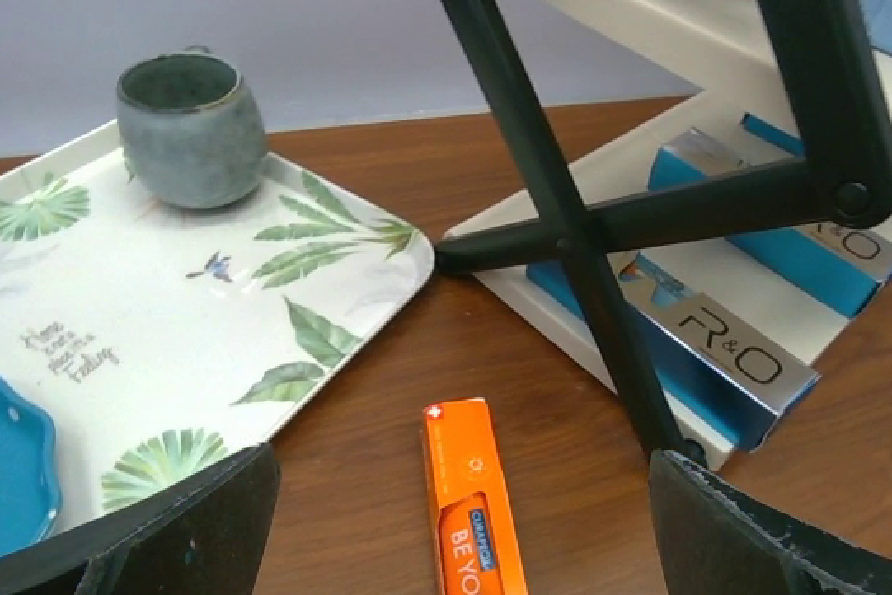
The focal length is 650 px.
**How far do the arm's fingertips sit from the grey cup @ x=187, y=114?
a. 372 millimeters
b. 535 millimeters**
a

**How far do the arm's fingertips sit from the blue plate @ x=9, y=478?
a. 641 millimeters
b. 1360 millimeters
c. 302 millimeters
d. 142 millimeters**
c

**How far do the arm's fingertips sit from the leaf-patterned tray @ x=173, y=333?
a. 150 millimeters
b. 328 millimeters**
b

